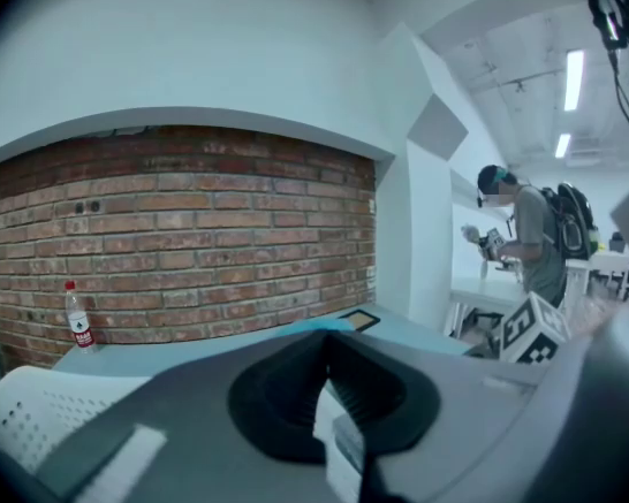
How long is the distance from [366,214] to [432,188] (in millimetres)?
336

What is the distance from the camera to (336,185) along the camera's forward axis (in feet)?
2.21

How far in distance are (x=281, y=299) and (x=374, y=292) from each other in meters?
0.47

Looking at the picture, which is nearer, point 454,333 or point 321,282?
point 321,282

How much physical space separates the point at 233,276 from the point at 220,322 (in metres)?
0.16

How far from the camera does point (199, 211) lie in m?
0.47

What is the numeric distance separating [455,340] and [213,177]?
0.92 m

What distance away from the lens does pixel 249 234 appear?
543 millimetres

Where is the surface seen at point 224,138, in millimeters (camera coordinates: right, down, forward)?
(-298, -365, 471)

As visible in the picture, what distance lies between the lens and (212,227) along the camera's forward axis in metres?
0.49

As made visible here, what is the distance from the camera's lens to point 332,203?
0.67 meters

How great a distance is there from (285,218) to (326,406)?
542mm

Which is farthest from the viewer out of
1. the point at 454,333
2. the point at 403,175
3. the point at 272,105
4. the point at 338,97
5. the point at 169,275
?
the point at 454,333

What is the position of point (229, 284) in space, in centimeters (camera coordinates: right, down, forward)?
(-27.3, 10.8, 52.7)

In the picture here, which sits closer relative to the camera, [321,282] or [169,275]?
[169,275]

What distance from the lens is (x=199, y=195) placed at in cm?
46.4

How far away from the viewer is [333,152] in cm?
65.2

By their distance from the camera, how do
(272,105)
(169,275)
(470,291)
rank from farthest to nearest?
(470,291), (169,275), (272,105)

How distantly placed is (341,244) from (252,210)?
36.8 cm

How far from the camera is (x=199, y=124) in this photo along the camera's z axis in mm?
392

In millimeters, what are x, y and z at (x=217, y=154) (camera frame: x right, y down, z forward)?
(-312, -305, 470)

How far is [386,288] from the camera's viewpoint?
0.75 meters
